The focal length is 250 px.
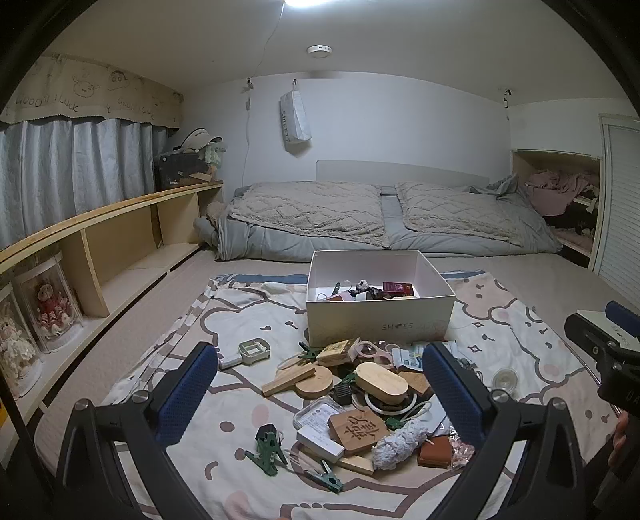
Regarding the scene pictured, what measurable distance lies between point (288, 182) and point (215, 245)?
521 millimetres

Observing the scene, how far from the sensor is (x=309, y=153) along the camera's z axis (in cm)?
127.2

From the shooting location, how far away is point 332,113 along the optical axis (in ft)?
3.842

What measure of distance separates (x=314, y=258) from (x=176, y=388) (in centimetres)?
60.0

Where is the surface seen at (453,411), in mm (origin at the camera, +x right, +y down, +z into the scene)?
(52, 53, 74)

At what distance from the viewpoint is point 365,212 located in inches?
41.78

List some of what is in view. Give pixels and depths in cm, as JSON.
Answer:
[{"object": "folded grey quilt bed", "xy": [380, 216], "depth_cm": 107.8}, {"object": "patterned blanket", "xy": [248, 432], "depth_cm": 29.3}, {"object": "red box", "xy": [397, 288], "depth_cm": 66.2}, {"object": "oval wooden box", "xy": [381, 383], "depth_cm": 33.5}, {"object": "white open shoebox", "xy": [380, 316], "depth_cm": 46.3}, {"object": "carved wooden block", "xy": [358, 428], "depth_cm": 28.6}]

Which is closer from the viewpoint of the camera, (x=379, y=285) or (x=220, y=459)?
(x=220, y=459)

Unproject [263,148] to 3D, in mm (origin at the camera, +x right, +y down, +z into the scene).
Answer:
(-315, -722, 1255)

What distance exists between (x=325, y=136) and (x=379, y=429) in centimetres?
137.1

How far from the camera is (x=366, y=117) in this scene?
118.0 cm

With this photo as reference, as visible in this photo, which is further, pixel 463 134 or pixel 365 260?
pixel 463 134

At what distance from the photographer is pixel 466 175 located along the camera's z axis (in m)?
1.280

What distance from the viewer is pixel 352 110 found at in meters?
1.163

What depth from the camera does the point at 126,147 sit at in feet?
2.533

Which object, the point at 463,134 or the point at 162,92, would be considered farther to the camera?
the point at 463,134

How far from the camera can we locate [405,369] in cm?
36.5

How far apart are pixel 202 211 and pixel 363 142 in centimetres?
95.2
